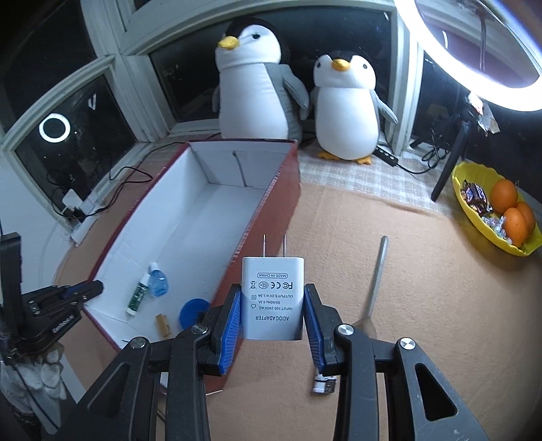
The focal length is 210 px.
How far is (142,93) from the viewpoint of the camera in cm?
44.6

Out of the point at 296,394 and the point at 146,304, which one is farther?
the point at 146,304

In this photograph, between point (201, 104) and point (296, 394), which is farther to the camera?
point (201, 104)

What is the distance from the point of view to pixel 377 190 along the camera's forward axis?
1.061 ft

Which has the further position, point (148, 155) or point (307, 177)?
point (148, 155)

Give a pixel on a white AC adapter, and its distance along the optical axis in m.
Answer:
[272,299], 0.108 m

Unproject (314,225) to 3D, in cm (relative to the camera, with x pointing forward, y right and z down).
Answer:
(30.0, 6.2, -1.5)

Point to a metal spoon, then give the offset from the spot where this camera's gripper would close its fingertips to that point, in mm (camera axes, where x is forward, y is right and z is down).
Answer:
(374, 282), offset (109, 128, 22)

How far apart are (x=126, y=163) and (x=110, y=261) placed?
48.7cm

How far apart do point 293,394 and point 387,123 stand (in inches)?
19.86

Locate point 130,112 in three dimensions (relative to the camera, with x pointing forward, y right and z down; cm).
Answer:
(47.4, -45.9, -40.0)

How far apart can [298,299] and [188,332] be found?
0.059 m

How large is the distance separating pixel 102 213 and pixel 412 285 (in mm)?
680

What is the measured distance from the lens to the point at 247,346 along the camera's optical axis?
0.220 m

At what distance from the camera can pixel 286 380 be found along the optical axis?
7.55 inches

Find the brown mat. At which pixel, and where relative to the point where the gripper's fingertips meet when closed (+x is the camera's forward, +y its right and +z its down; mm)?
(390, 271), offset (112, 154, 11)

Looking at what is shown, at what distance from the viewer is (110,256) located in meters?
0.215

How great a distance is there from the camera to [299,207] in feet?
1.062

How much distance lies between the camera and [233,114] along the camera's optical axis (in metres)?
0.349

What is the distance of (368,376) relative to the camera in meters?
0.051
